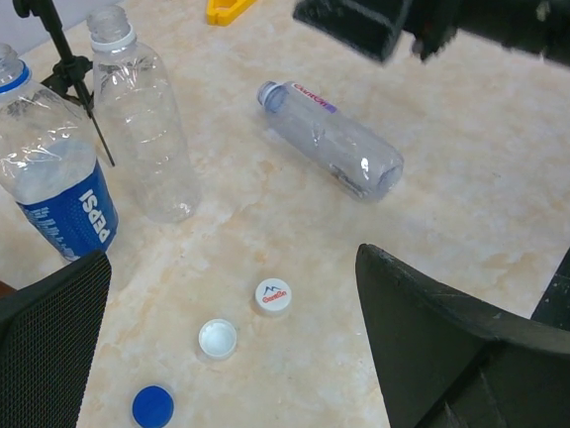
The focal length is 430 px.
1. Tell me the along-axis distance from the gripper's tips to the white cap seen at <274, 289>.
98 millimeters
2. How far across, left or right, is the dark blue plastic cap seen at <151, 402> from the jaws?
62 millimeters left
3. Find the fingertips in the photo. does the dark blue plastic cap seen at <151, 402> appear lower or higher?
lower
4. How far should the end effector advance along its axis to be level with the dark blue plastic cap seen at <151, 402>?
10 millimeters
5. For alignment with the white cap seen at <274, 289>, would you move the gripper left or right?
right
